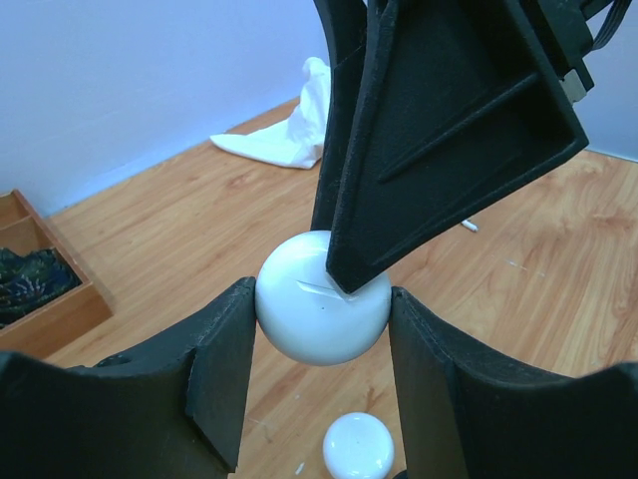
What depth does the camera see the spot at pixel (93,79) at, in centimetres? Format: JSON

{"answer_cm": 53.8}

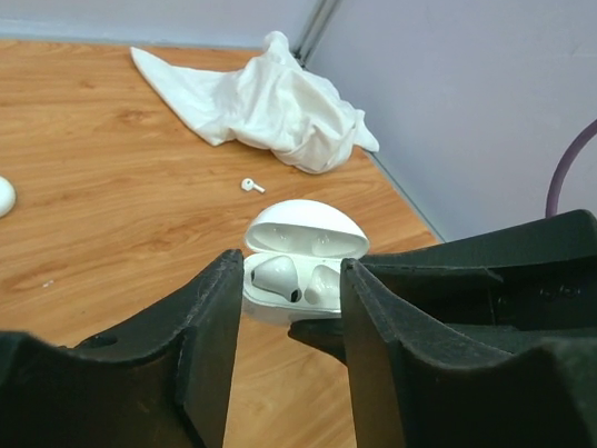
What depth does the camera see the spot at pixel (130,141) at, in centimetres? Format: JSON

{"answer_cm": 52.0}

